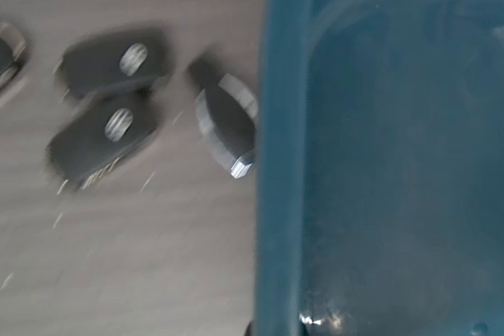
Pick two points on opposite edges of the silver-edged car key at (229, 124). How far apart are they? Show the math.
Actual size ≈ 8.1 cm
Edge pixels: (213, 51), (241, 176)
Size in pixels = √((241 - 213)² + (176 - 51)²) = 128 px
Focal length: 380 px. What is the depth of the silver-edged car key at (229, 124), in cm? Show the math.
Distance from the camera = focal length × actual size / size in pixels = 380 × 8.1 / 128 = 24.0 cm
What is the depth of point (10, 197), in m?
0.236
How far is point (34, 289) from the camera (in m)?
0.229
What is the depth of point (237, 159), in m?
0.244
